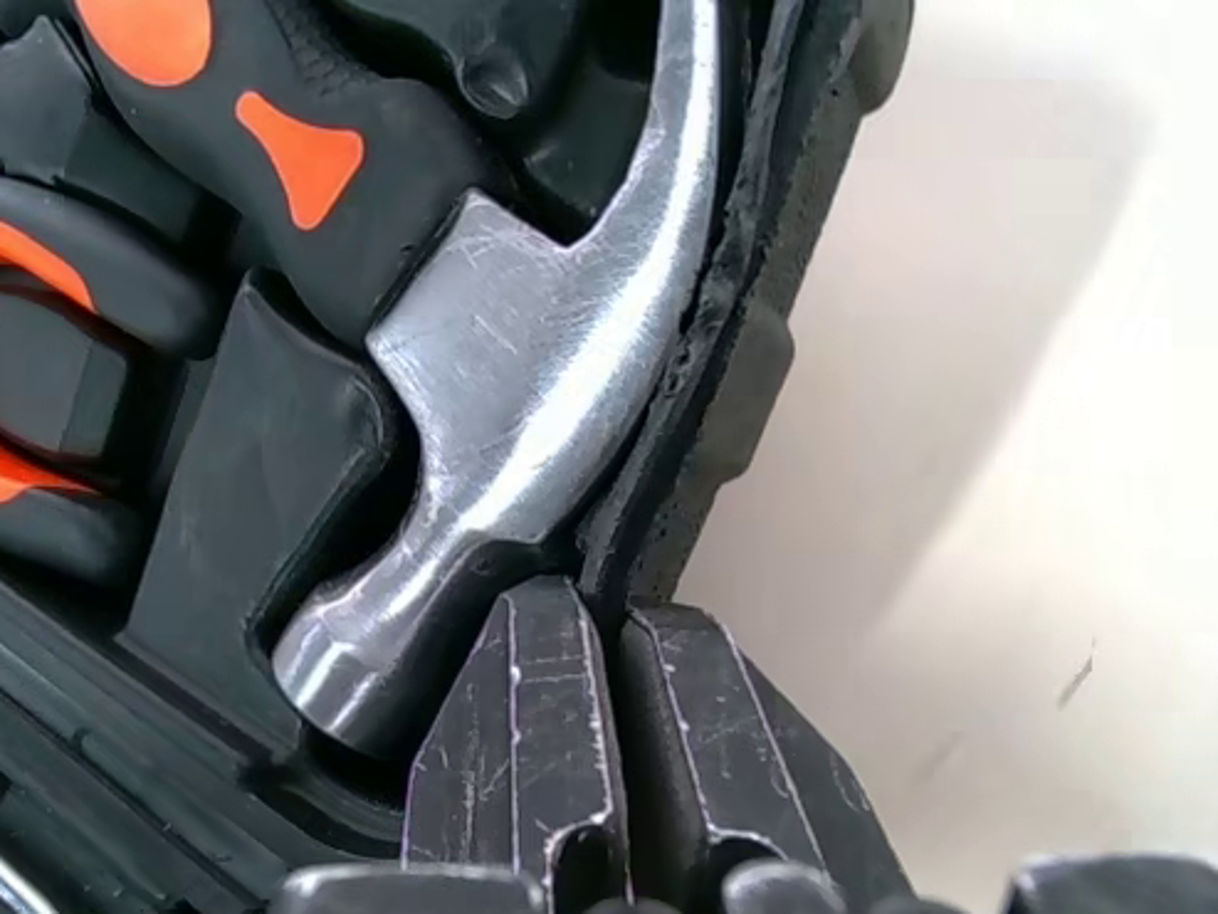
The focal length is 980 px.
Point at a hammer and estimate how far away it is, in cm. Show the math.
Pixel: (527, 421)
Opposite edges: (282, 691), (720, 74)
Size in pixels = sqrt((720 - 282)^2 + (691 - 74)^2) = 757 px
Physical size: about 8.6 cm
Distance from the camera = focal length * physical size / size in pixels = 980 * 8.6 / 757 = 11.1 cm
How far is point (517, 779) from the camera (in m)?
0.07
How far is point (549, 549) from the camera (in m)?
0.10
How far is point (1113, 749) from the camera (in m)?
0.12
